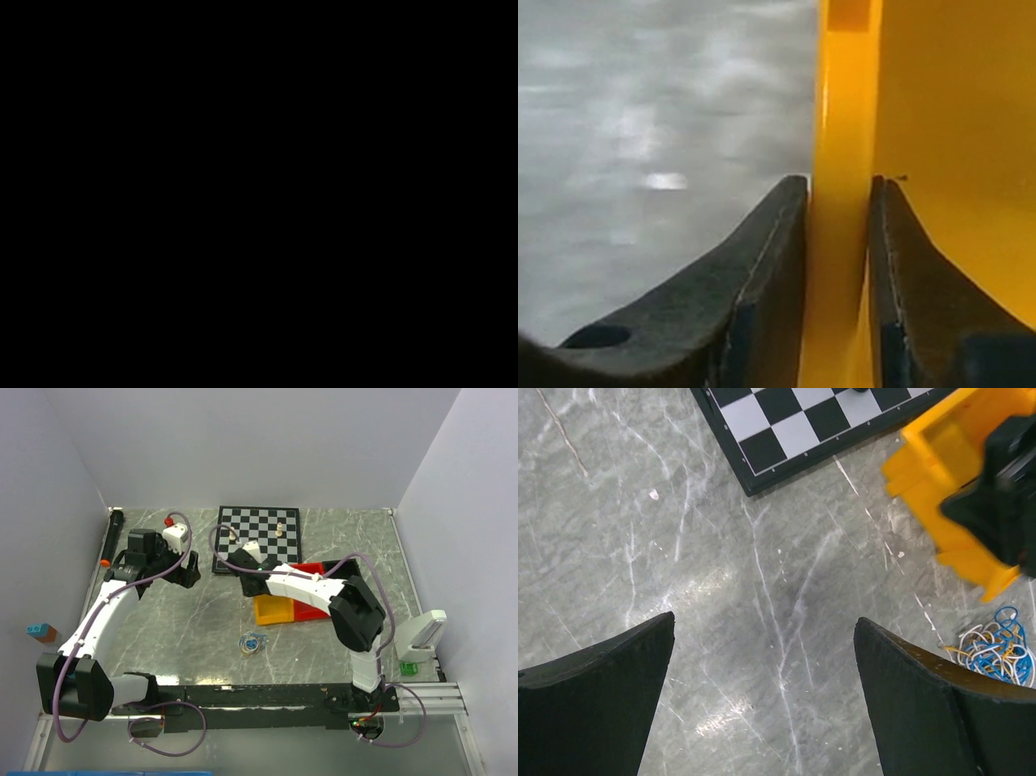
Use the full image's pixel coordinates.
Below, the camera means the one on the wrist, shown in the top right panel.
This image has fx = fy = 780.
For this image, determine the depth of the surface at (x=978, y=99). About 8.1 in
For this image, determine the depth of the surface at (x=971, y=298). About 3.4 in
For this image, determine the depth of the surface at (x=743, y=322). About 3.3 in
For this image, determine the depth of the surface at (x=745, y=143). About 8.3 in
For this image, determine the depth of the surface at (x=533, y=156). About 8.5 in
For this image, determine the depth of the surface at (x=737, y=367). About 2.9 in
